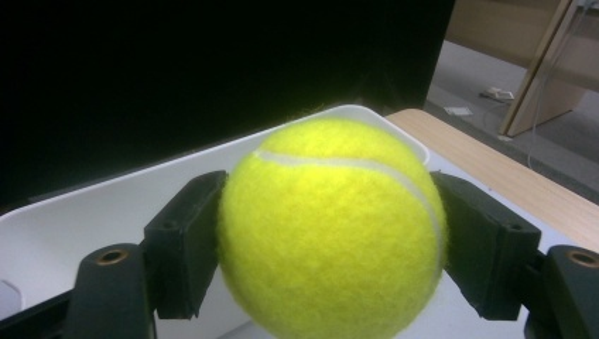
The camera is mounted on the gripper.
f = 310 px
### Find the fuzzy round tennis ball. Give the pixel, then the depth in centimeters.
x=329, y=229, 6 cm

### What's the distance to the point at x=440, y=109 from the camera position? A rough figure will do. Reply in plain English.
The depth is 179 cm.

